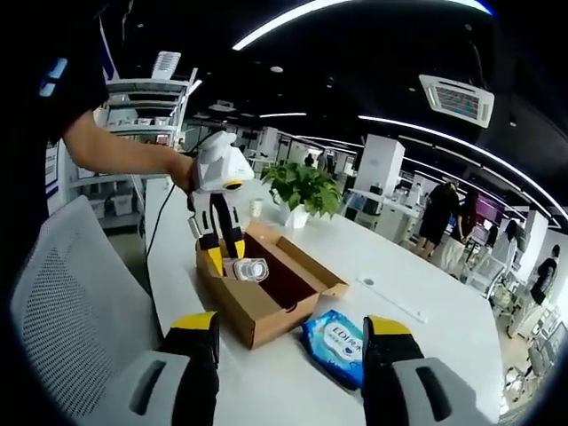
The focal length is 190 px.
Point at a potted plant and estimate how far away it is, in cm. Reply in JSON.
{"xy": [306, 190], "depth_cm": 78.8}
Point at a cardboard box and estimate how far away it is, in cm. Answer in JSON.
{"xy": [264, 310], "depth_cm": 38.9}
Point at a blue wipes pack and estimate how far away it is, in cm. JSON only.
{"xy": [332, 339], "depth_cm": 31.1}
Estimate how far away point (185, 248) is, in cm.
53.2
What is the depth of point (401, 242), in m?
3.191
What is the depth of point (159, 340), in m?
0.245
